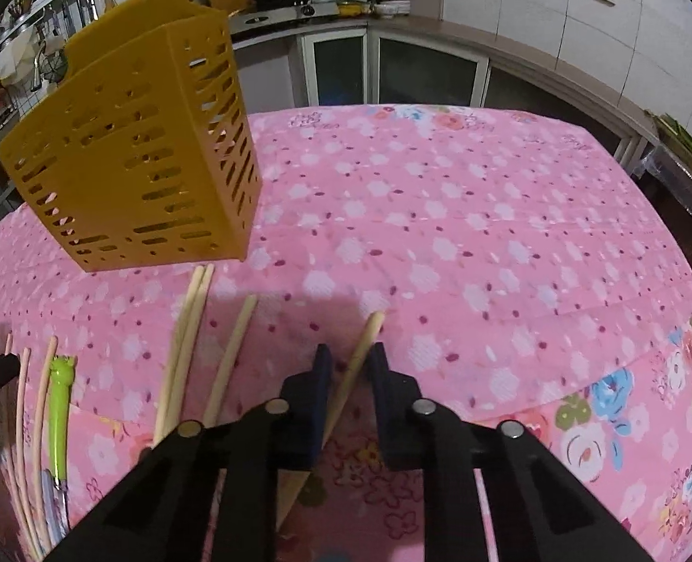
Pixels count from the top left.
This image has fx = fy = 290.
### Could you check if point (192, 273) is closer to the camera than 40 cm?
yes

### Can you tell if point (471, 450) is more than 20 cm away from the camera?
no

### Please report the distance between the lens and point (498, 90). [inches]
26.7

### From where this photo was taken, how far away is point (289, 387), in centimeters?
9.3

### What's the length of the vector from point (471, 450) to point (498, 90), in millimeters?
993

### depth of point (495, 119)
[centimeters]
25.8

